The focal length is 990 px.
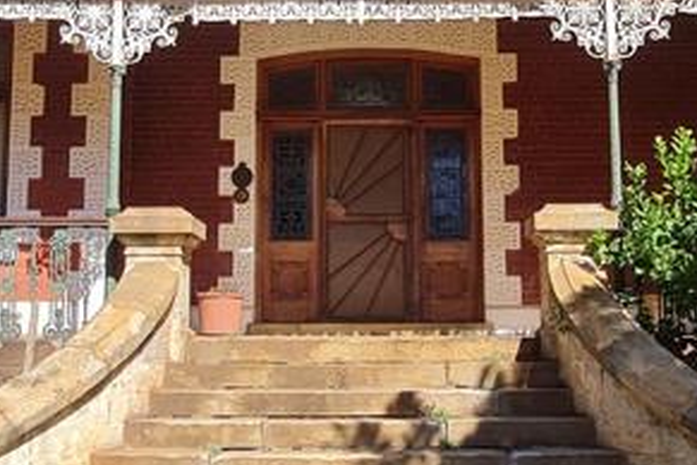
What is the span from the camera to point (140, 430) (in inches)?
234

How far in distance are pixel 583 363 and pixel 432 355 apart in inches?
46.2

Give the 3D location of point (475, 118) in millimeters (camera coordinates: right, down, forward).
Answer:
(1314, -1177, 10190)

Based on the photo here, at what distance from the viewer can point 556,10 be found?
27.5 ft

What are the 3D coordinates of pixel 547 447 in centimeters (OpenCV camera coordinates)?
(117, 126, 578)

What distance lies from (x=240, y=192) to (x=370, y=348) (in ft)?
11.3

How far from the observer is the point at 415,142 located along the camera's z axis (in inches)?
402

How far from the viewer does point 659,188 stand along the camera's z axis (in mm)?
9701

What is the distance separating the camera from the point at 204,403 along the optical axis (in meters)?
6.29

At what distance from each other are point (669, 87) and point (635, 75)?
36 cm

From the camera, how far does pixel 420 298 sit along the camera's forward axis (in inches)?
392

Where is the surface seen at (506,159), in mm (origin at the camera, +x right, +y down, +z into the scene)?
(1605, -741, 9992)

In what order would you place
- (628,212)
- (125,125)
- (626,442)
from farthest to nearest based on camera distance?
(125,125) → (628,212) → (626,442)

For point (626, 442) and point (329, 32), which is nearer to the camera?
point (626, 442)

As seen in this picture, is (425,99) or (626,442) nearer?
(626,442)

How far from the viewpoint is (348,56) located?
34.0 ft

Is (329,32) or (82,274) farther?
(329,32)

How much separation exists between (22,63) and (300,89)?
2791mm

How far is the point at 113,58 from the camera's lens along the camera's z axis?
8282 mm

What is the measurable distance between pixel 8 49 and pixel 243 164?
262 cm

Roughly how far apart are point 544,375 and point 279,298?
3944 millimetres

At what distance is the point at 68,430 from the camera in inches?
214

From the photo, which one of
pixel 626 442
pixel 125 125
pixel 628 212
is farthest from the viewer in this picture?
pixel 125 125
